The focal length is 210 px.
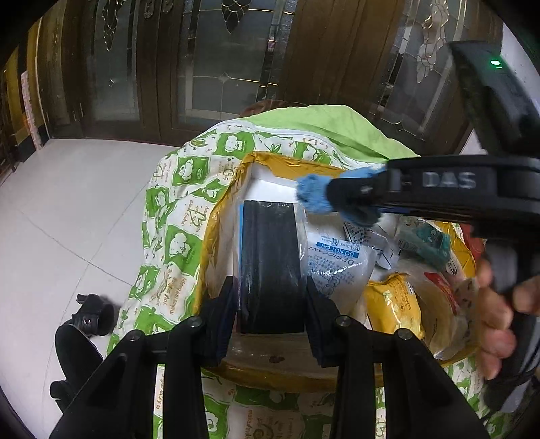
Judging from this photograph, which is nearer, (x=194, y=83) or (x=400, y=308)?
(x=400, y=308)

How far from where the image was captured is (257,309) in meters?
0.101

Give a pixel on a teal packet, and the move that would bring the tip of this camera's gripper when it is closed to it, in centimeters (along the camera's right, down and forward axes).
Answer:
[429, 243], offset (18.2, -1.6, 5.4)

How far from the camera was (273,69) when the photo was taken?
0.716 meters

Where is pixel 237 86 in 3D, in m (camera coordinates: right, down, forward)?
(-0.148, -0.661, 0.806)

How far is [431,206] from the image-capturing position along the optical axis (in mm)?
67

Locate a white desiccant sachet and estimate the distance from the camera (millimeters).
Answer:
(334, 267), 130 millimeters

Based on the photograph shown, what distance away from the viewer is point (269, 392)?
4.27 inches

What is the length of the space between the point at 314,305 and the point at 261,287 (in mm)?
29

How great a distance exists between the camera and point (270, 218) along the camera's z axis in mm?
126

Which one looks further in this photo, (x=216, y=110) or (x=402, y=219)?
(x=216, y=110)

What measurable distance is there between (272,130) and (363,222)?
0.562ft

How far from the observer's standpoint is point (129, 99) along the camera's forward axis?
0.865 m

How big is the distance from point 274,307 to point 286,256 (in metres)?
0.028

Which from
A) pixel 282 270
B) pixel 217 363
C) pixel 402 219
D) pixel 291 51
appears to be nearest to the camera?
pixel 217 363

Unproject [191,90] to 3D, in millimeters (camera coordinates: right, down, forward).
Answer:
(-394, -695, 833)

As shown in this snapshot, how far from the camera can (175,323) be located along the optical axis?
123 mm

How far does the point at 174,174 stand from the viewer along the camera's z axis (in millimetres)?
226

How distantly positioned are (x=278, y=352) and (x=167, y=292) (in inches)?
3.63

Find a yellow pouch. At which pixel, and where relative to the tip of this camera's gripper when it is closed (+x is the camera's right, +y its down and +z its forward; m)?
(395, 304), offset (0.100, 0.026, 0.004)
